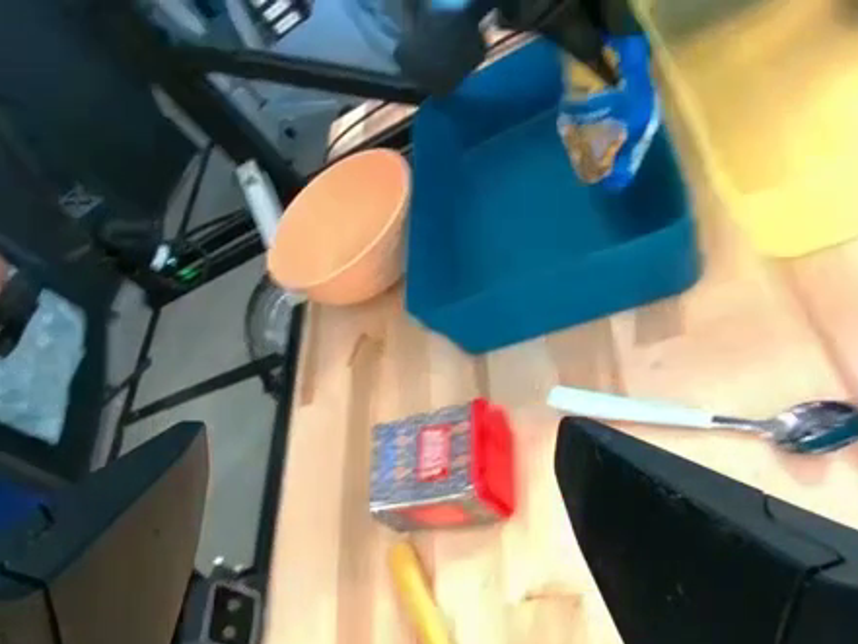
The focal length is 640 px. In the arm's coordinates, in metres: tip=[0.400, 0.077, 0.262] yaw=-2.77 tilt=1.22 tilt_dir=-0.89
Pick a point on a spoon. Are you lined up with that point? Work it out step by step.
Spoon: at (822, 429)
Spot straight below the gripper: below the picture
Gap right in the picture ≈ 0.073 m
Gap up in the picture ≈ 0.114 m
Picture right, in the arm's axes = (cos(yaw), sin(yaw)) = (cos(-2.77), sin(-2.77)) = (-0.932, -0.363)
Picture up, in the arm's axes = (-sin(yaw), cos(yaw)) = (0.363, -0.932)
Move = gap right · picture right + gap up · picture up = 0.073 · (-0.932, -0.363) + 0.114 · (0.363, -0.932) = (-0.027, -0.133) m
New position = tip + move = (0.400, 0.077) + (-0.027, -0.133) = (0.373, -0.056) m
Distance to move = √((-0.027)² + (-0.133)²) = 0.136 m
Lined up (within 0.02 m)? 0.136 ≥ 0.02, so no
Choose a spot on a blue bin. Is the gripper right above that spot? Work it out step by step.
Blue bin: at (553, 214)
Spot straight below the gripper: below the picture
Gap right in the picture ≈ -0.005 m
Gap up in the picture ≈ 0.351 m
Picture right, in the arm's axes = (cos(yaw), sin(yaw)) = (cos(-2.77), sin(-2.77)) = (-0.932, -0.363)
Picture up, in the arm's axes = (-sin(yaw), cos(yaw)) = (0.363, -0.932)
Move = gap right · picture right + gap up · picture up = -0.005 · (-0.932, -0.363) + 0.351 · (0.363, -0.932) = (0.132, -0.325) m
New position = tip + move = (0.400, 0.077) + (0.132, -0.325) = (0.532, -0.248) m
Distance to move = √(0.132² + (-0.325)²) = 0.351 m
Lined up (within 0.02 m)? 0.351 ≥ 0.02, so no
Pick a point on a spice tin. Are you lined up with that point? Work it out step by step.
Spice tin: at (436, 467)
Spot straight below the gripper: below the picture
Gap right in the picture ≈ -0.112 m
Gap up in the picture ≈ 0.145 m
Picture right, in the arm's axes = (cos(yaw), sin(yaw)) = (cos(-2.77), sin(-2.77)) = (-0.932, -0.363)
Picture up, in the arm's axes = (-sin(yaw), cos(yaw)) = (0.363, -0.932)
Move = gap right · picture right + gap up · picture up = -0.112 · (-0.932, -0.363) + 0.145 · (0.363, -0.932) = (0.157, -0.094) m
New position = tip + move = (0.400, 0.077) + (0.157, -0.094) = (0.557, -0.017) m
Distance to move = √(0.157² + (-0.094)²) = 0.183 m
Lined up (within 0.02 m)? 0.183 ≥ 0.02, so no
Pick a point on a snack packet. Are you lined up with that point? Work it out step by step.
Snack packet: at (602, 107)
Spot straight below the gripper: below the picture
Gap right in the picture ≈ 0.059 m
Gap up in the picture ≈ 0.303 m
Picture right, in the arm's axes = (cos(yaw), sin(yaw)) = (cos(-2.77), sin(-2.77)) = (-0.932, -0.363)
Picture up, in the arm's axes = (-sin(yaw), cos(yaw)) = (0.363, -0.932)
Move = gap right · picture right + gap up · picture up = 0.059 · (-0.932, -0.363) + 0.303 · (0.363, -0.932) = (0.055, -0.304) m
New position = tip + move = (0.400, 0.077) + (0.055, -0.304) = (0.455, -0.227) m
Distance to move = √(0.055² + (-0.304)²) = 0.309 m
Lined up (within 0.02 m)? 0.309 ≥ 0.02, so no
